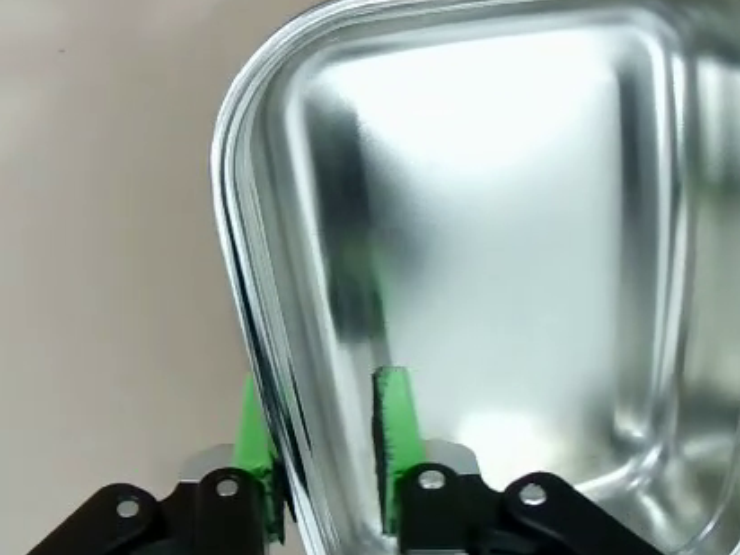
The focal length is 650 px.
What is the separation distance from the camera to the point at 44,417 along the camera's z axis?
0.18 m

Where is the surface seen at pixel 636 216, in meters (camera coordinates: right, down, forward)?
(0.073, -0.016, 0.167)

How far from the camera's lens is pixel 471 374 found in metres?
0.18

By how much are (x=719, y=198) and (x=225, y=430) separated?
157 millimetres

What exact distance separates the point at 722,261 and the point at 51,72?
18.4cm

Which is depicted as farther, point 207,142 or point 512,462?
point 512,462

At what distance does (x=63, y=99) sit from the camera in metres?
0.14

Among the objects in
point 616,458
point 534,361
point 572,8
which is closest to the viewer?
point 572,8

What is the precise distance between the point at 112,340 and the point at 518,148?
4.73 inches

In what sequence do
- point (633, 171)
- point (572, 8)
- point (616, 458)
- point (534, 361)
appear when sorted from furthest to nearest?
point (616, 458)
point (534, 361)
point (633, 171)
point (572, 8)

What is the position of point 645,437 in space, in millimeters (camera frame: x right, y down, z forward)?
(92, 54, 201)

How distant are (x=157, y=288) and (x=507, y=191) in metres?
0.09

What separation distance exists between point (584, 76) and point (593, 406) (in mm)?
102

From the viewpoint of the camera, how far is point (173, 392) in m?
0.18

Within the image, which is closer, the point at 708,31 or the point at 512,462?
the point at 708,31

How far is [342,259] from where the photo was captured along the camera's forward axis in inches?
6.41

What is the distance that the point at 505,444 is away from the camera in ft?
0.64

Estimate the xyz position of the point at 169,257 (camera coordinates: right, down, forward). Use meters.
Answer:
(-0.052, -0.005, 0.163)

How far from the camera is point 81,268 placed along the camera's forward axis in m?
0.16

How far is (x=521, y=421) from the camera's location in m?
0.19

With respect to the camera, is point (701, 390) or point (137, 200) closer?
point (137, 200)

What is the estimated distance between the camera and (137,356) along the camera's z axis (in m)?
0.17
